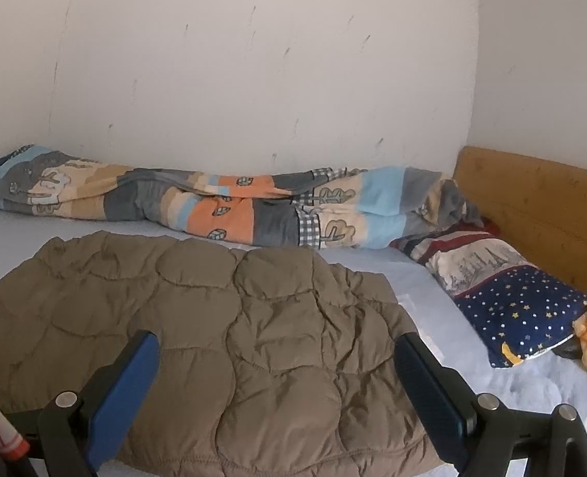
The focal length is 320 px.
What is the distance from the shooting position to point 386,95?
1202mm

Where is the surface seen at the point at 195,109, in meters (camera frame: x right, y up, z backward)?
(-0.386, 0.521, -1.154)

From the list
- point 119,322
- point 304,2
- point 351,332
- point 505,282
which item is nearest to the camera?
point 119,322

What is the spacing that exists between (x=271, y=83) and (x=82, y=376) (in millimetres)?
1204

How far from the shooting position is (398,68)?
1.168 meters

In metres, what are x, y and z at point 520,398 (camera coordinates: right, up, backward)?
(0.348, -0.238, -0.343)

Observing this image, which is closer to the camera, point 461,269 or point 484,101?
point 461,269

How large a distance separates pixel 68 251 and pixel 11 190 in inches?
25.87

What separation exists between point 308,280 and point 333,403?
0.501 ft

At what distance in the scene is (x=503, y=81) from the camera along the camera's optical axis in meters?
1.029

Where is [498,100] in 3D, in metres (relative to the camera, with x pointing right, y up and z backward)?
(0.894, 0.600, -1.072)

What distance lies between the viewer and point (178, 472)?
17.2cm

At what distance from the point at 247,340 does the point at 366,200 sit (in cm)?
66.3

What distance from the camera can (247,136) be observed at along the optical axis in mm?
1210

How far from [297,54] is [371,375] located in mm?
1210

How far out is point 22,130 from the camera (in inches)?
40.17

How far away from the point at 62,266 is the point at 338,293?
0.351 meters

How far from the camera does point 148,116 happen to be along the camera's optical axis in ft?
3.741

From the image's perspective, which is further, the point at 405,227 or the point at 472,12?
the point at 472,12

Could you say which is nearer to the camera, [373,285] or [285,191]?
[373,285]

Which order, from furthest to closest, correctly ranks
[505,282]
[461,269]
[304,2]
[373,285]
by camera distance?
[304,2] → [461,269] → [505,282] → [373,285]

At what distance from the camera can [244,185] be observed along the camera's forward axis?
2.979 ft

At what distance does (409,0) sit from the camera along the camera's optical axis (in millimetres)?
1064
